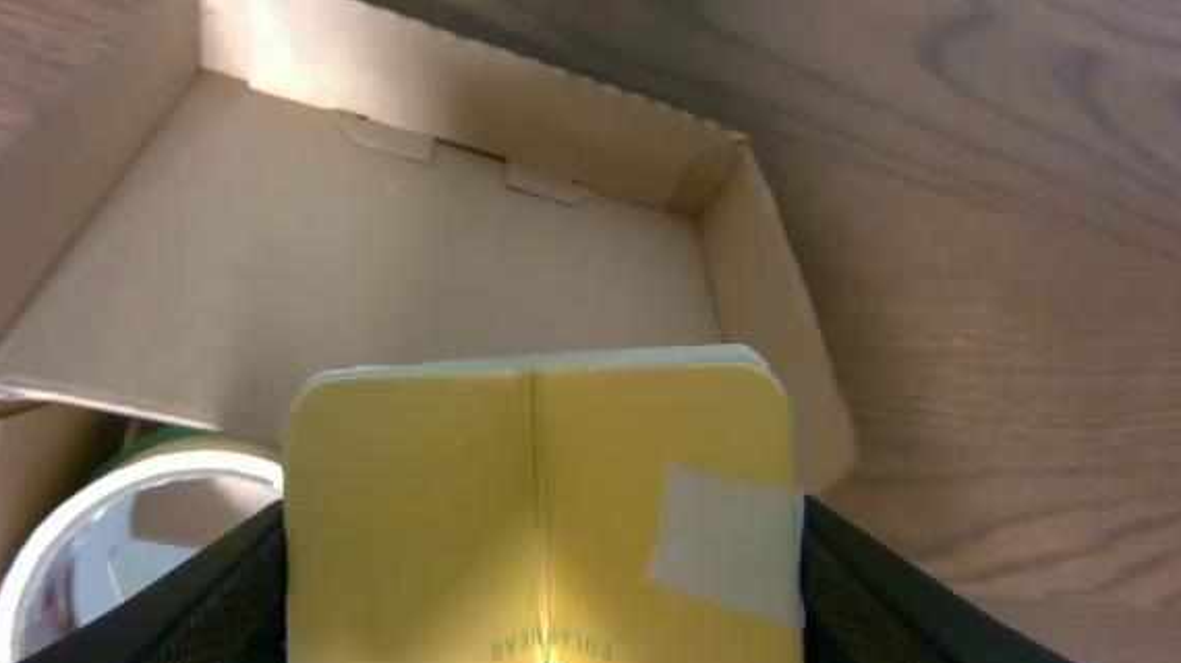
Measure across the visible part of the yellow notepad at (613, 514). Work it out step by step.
True span ~ 6.1 cm
Opposite edges: (286, 514), (800, 514)
Apparent span = 800 - 286 = 514 px
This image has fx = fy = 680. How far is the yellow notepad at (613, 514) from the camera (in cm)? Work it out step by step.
Depth = focal length * true span / apparent span = 680 * 6.1 / 514 = 8.1 cm
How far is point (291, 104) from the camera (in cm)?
23.2
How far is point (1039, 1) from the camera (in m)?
0.343
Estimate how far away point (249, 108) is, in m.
0.223
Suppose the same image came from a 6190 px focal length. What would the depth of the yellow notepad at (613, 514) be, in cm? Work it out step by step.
Depth = focal length * true span / apparent span = 6190 * 6.1 / 514 = 73.5 cm
